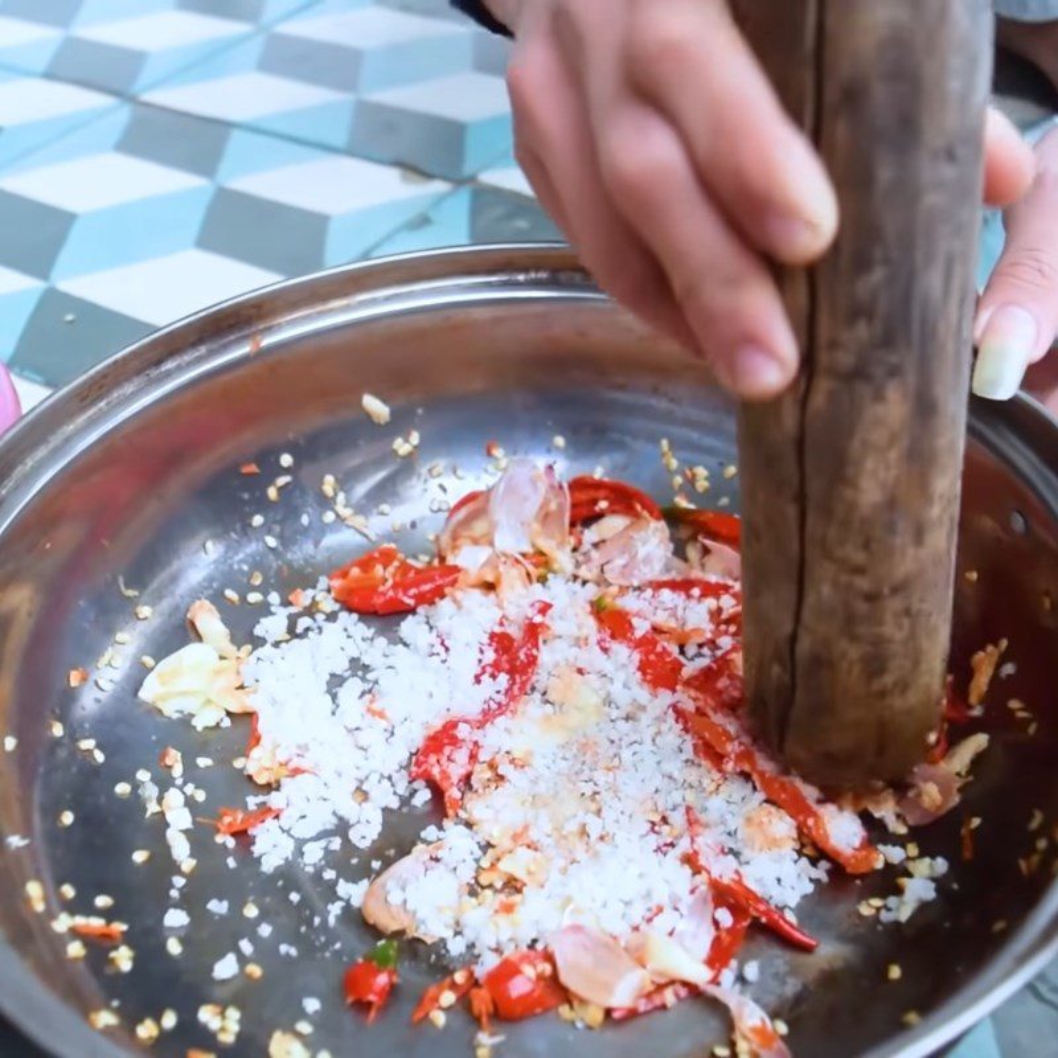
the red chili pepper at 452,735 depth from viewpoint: 381 mm.
